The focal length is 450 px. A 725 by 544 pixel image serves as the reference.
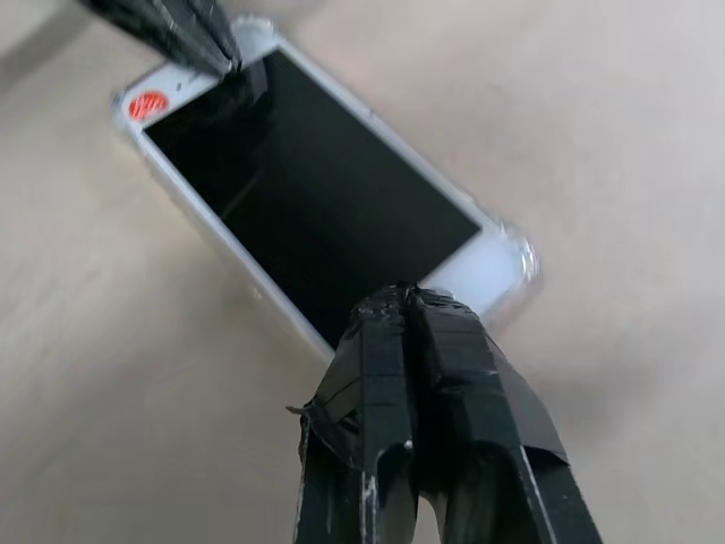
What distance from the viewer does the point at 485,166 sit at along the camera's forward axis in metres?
0.128

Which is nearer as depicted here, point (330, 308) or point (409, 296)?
point (409, 296)

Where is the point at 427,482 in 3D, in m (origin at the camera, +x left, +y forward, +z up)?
(-0.010, 0.064, -0.030)

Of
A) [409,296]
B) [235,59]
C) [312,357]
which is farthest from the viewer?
[235,59]

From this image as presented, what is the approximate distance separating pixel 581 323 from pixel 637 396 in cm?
2.0

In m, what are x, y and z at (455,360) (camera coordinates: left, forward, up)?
(-0.014, 0.065, -0.013)

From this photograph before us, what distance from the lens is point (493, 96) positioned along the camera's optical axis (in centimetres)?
13.8

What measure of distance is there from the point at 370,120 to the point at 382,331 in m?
0.084

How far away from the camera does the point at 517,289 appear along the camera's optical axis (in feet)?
0.373

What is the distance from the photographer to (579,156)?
5.05 inches

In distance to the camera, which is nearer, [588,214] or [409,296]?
[409,296]

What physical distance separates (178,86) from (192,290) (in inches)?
2.56

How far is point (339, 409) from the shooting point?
0.060 meters

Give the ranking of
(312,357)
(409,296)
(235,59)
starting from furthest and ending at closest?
(235,59) → (312,357) → (409,296)

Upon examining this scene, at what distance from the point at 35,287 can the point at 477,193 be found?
12.7 centimetres

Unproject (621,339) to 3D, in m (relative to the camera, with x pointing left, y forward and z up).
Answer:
(-0.066, 0.110, -0.017)

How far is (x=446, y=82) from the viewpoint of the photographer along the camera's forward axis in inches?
5.52

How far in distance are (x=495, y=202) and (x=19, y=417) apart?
0.137 meters

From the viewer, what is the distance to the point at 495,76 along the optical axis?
14.1cm

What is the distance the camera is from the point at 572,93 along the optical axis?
138 millimetres

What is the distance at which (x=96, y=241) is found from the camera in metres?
0.129

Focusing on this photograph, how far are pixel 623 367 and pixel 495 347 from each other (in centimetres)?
5.6
